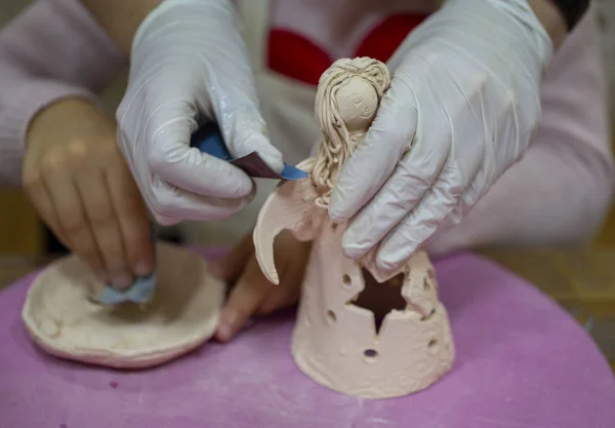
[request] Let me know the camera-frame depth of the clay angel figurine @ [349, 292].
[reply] About 62.4 centimeters
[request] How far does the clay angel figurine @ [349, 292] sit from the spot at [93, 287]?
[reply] About 20.0 centimeters
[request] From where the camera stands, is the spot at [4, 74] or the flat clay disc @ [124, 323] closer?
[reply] The flat clay disc @ [124, 323]
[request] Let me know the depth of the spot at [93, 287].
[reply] About 72.1 centimeters
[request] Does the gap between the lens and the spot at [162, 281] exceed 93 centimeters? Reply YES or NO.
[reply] NO
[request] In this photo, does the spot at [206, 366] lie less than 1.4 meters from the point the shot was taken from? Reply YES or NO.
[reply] YES
